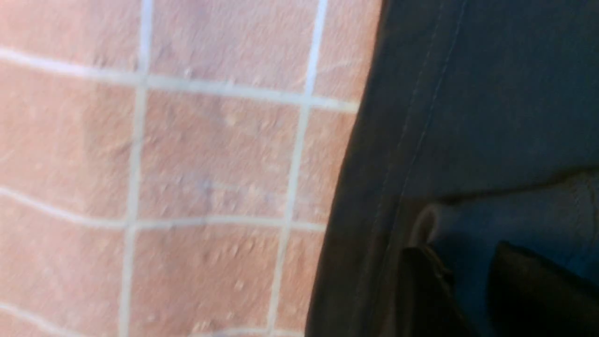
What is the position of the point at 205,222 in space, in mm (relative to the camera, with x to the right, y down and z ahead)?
(-31, 16, 138)

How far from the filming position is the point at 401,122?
13.3 cm

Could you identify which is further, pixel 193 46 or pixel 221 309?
pixel 221 309

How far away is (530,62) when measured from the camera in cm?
12.8

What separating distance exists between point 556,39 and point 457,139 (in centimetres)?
4.0

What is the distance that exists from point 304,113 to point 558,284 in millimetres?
81

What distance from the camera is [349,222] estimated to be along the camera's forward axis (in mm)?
141

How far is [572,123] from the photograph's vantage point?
133mm

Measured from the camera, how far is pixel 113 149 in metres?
0.13

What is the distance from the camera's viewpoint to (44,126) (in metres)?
0.12

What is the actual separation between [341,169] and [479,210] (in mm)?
47

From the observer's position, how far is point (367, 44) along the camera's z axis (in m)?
0.13

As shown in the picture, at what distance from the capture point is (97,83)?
121 millimetres

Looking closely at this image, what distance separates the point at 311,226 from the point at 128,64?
2.96 inches

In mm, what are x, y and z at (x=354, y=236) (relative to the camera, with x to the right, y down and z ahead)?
(18, 21, 142)

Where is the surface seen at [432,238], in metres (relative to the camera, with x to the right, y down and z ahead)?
(0.043, 0.022, 0.139)

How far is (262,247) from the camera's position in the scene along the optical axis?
144 mm

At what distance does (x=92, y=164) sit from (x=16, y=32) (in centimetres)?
4.1

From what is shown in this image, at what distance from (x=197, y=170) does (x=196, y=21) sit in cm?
4.4
